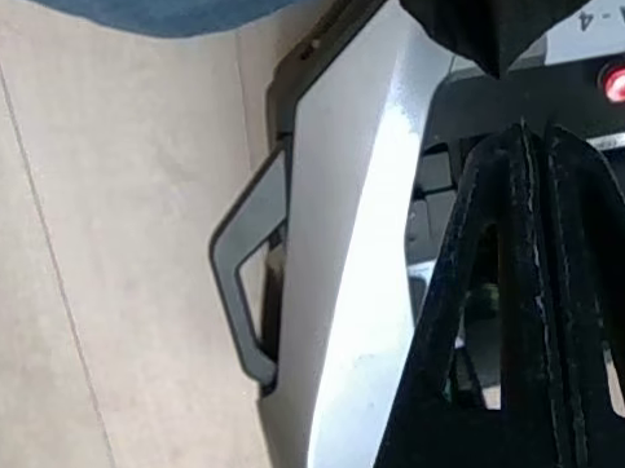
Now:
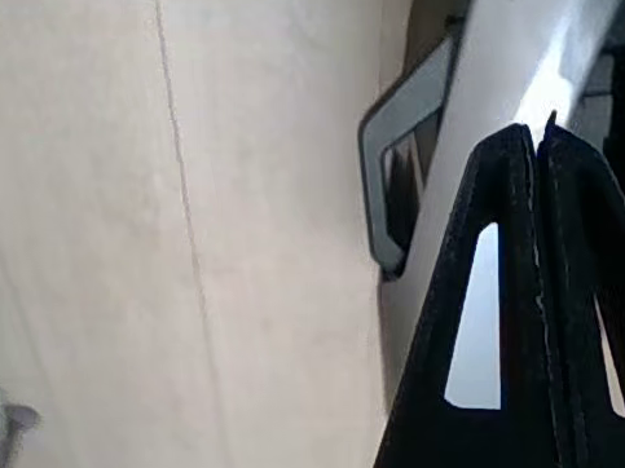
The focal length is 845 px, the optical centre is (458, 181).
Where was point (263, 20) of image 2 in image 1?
[130, 152]
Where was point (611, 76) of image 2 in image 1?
[452, 172]
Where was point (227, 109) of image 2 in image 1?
[105, 242]
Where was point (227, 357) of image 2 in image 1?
out of view
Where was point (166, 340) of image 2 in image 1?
out of view
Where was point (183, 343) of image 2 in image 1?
out of view
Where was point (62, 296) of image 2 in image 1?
out of view
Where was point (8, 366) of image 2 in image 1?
out of view
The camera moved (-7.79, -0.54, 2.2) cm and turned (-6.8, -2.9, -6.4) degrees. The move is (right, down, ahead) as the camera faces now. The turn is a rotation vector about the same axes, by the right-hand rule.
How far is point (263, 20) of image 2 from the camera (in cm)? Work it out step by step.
Match in image 1: (130, 152)
Lens distortion: small
Corrected for the turn = (130, 152) rotated by (6.8, 2.9, 6.4) degrees = (185, 18)
Disparity in x = 185 - 263 = -78 px
Pixels from centre = 185 - 458 = -273 px
Depth = (focal length * move right - pixels from centre * move ahead) / disparity = (845 * (-7.79) - (-273) * 2.2) / (-78) = (-6582.55 - (-600.6)) / (-78) = -5981.95 / (-78) = 76.7 cm
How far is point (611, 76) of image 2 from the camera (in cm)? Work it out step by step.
Match in image 1: (452, 172)
Lens distortion: small
Corrected for the turn = (452, 172) rotated by (6.8, 2.9, 6.4) degrees = (502, 73)
Disparity in x = 502 - 611 = -109 px
Pixels from centre = 502 - 458 = 44 px
Depth = (focal length * move right - pixels from centre * move ahead) / disparity = (845 * (-7.79) - 44 * 2.2) / (-109) = (-6582.55 - 96.8) / (-109) = -6679.35 / (-109) = 61.3 cm
